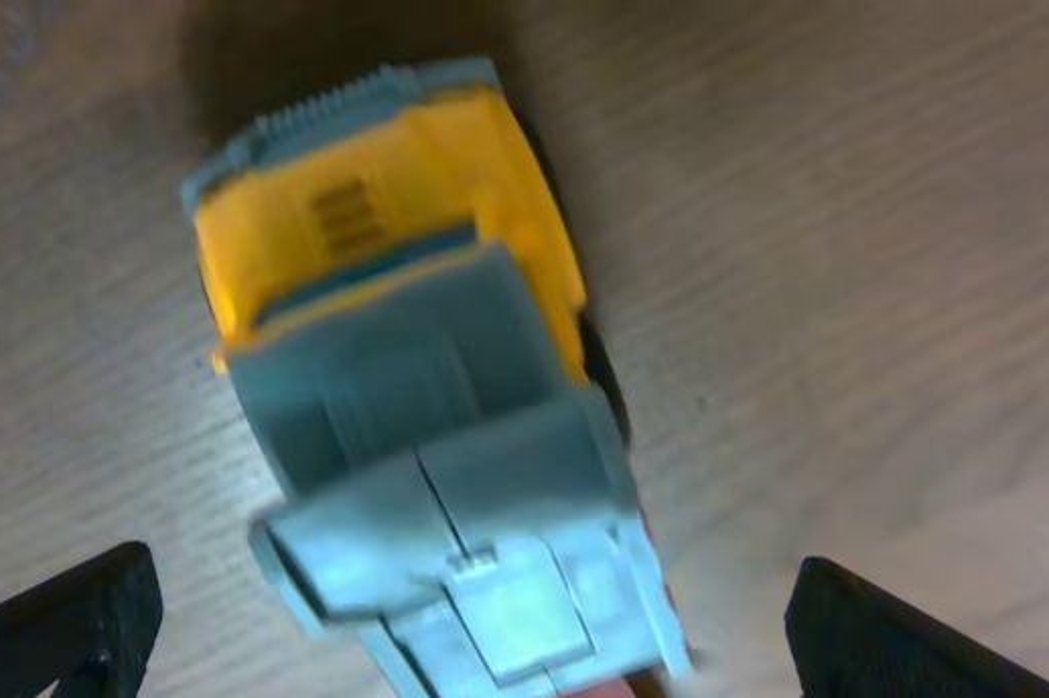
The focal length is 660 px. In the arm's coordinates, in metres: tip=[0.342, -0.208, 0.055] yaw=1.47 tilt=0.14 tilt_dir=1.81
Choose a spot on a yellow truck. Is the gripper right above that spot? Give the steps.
Yellow truck: pixel (404, 305)
Spot straight below the gripper: (467, 604)
Offset right in the picture: about -0.009 m
Offset up in the picture: about 0.044 m
Picture right, in the arm's axes = (cos(yaw), sin(yaw)) = (cos(1.47), sin(1.47)) = (0.101, 0.995)
Picture up, in the arm's axes = (-sin(yaw), cos(yaw)) = (-0.995, 0.101)
Move = offset right * picture right + offset up * picture up = -0.009 * (0.101, 0.995) + 0.044 * (-0.995, 0.101) = (-0.045, -0.005) m
New position = tip + move = (0.342, -0.208) + (-0.045, -0.005) = (0.297, -0.213) m
Length of the move = sqrt((-0.045)^2 + (-0.005)^2) = 0.045 m
Lined up (within 0.02 m)? 0.045 >= 0.02, so no
